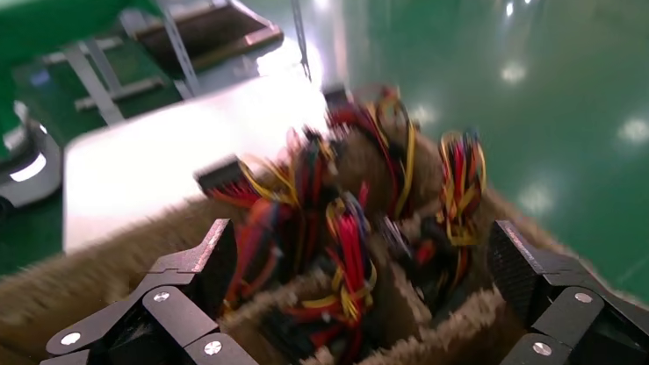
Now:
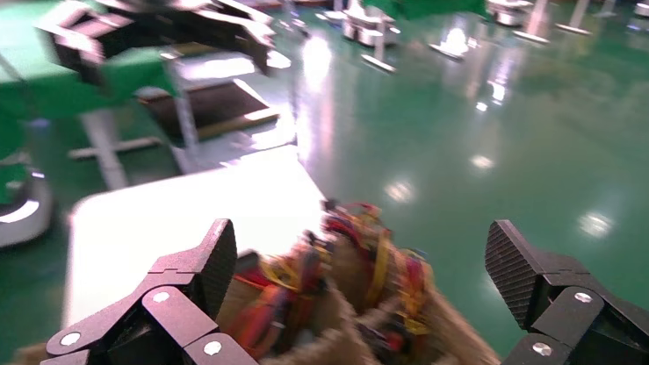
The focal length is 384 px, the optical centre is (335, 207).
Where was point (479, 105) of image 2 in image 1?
[506, 7]
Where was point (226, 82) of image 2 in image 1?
[222, 6]
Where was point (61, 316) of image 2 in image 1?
hidden
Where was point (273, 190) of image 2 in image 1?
[279, 110]
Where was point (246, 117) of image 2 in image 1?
[246, 38]
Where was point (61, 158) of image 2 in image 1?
[68, 111]
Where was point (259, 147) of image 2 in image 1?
[264, 71]
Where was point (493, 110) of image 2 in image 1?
[521, 11]
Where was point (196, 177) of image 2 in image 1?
[196, 105]
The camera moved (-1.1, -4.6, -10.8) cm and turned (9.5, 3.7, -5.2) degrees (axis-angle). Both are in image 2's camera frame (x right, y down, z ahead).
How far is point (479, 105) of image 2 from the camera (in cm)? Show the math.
In image 1: (506, 7)
Lens distortion: small
With the camera's turn undone = (506, 7) rotated by (-9.5, -3.7, 5.2) degrees = (480, 99)
Shift in y = 99 − 105 = -6 px, too small to triangulate
Depth ≈ 298.5 cm
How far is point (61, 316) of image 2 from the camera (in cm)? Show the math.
In image 1: hidden, so can't triangulate
Depth ≈ 139.9 cm
